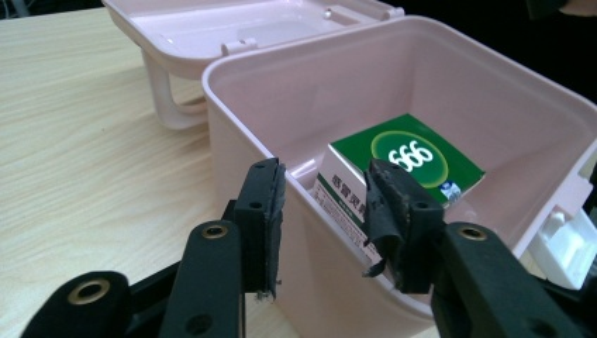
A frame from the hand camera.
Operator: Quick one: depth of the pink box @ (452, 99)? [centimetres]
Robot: It's roughly 26.6 centimetres from the lens.
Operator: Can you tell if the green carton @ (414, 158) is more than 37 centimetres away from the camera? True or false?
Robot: False
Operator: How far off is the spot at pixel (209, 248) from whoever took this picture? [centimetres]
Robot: The camera is 6.4 centimetres from the spot at pixel (209, 248).
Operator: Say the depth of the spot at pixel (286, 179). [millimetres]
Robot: The spot at pixel (286, 179) sits about 99 millimetres away.
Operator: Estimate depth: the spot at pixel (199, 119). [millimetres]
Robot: Approximately 275 millimetres.
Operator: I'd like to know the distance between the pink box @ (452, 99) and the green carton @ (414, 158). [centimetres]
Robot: approx 9.9 centimetres
